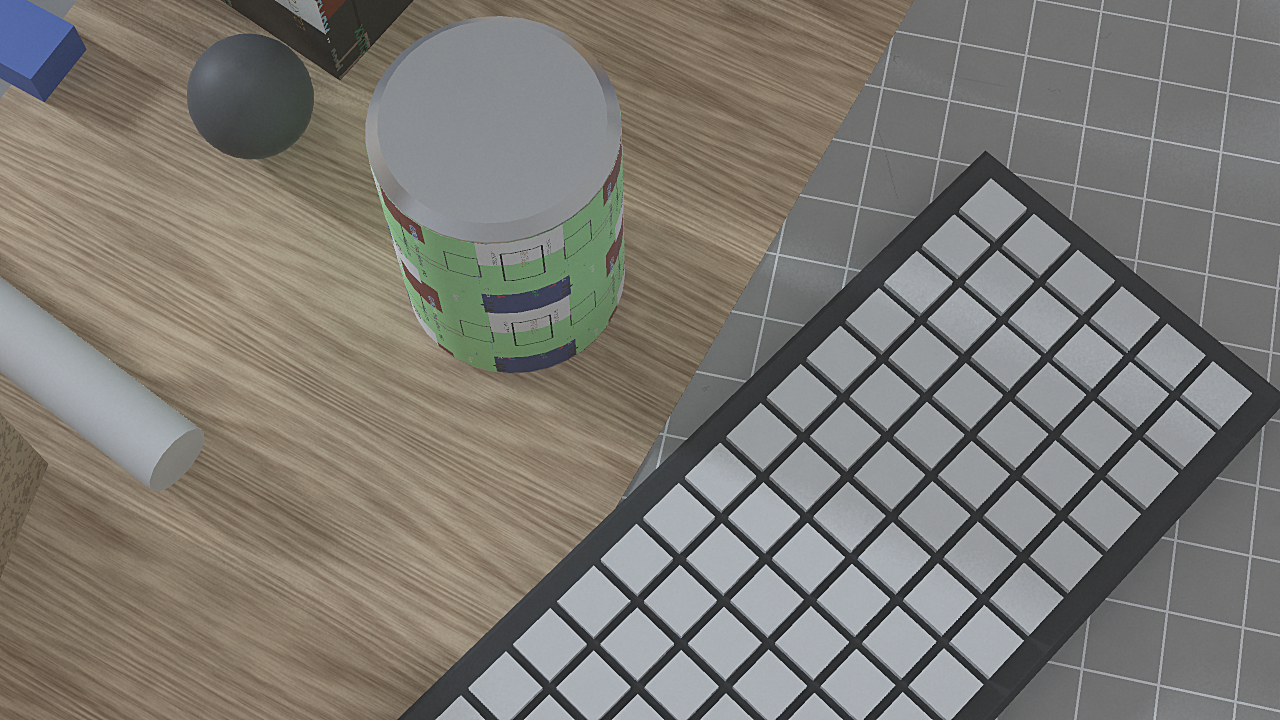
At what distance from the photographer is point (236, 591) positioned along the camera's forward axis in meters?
0.590

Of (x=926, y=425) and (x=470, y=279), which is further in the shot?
(x=926, y=425)

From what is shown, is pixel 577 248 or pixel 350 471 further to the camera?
pixel 350 471

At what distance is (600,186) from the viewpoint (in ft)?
1.722

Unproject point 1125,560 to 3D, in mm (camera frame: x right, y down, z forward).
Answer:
(152, 63, 579)

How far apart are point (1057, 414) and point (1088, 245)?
0.209 feet

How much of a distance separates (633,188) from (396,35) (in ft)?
0.346

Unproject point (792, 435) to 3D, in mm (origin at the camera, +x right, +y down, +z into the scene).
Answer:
(49, 24, 592)

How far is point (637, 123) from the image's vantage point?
65.3 cm

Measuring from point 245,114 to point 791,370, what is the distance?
20.0cm

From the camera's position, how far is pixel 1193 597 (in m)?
0.590

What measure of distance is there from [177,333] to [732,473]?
195mm

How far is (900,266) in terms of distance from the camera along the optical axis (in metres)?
0.617

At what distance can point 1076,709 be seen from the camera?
577mm

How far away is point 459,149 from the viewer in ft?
1.723

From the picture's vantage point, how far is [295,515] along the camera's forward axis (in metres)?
0.600

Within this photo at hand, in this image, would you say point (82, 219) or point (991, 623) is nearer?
point (991, 623)
